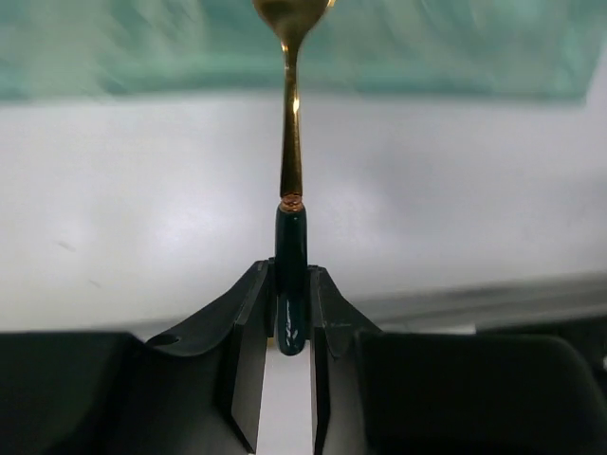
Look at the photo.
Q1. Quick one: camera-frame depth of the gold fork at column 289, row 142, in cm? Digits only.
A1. 13.0

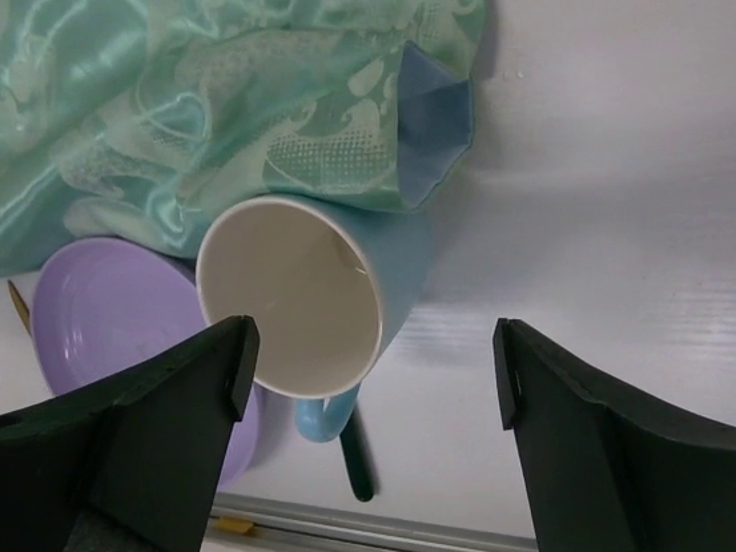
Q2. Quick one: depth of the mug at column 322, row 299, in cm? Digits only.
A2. 24.4

